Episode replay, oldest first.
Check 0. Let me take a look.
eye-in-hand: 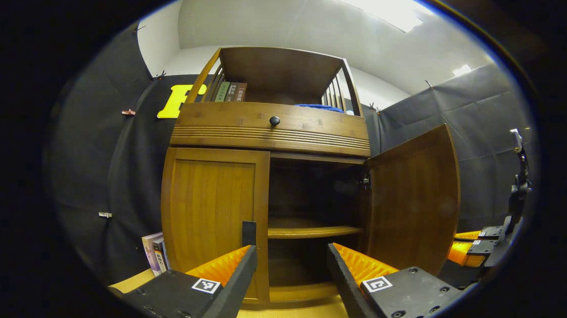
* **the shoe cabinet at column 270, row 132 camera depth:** 407 millimetres.
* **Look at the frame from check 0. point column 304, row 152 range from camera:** 411 millimetres.
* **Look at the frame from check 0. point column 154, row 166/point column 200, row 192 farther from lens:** Point column 154, row 166.
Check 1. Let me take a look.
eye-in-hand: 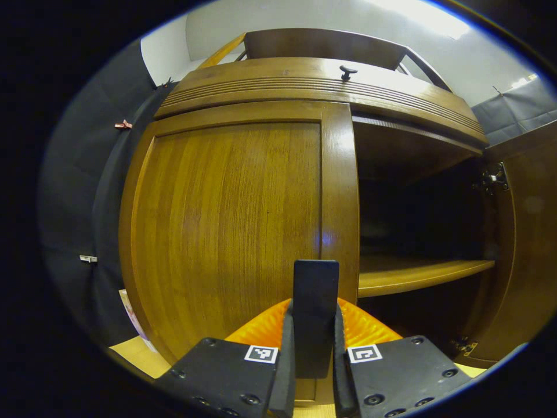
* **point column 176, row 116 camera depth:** 191 millimetres.
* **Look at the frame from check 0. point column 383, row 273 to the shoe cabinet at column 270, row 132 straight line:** 391 millimetres.
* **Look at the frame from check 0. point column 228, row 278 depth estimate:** 77 millimetres.
